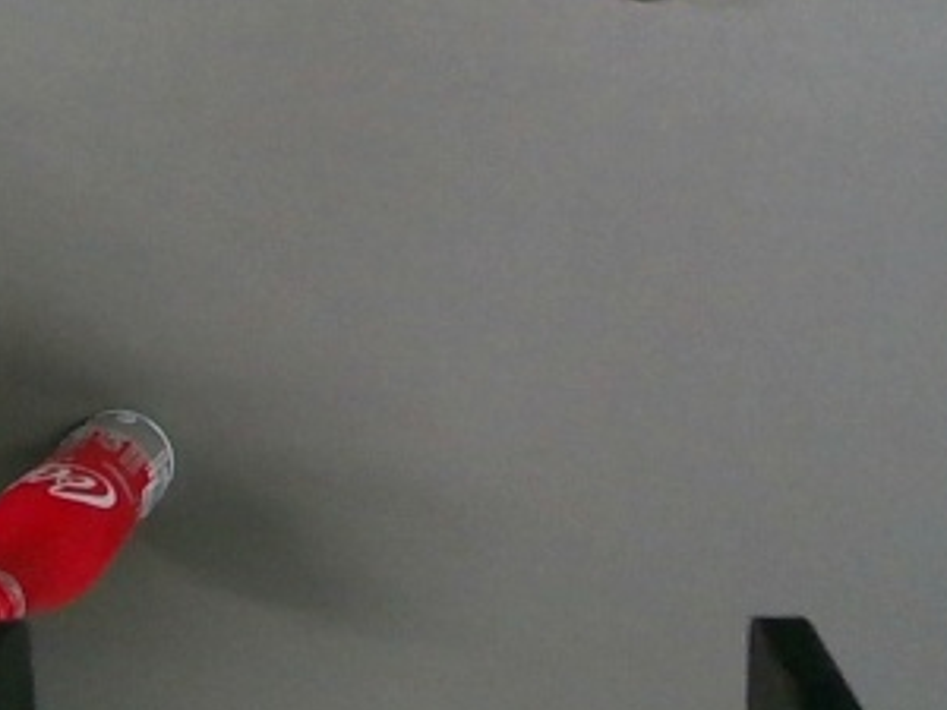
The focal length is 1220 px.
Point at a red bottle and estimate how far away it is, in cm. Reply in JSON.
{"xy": [64, 522], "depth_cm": 48.1}
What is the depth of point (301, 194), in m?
0.59
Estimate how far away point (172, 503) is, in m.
0.60
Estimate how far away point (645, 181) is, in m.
0.58
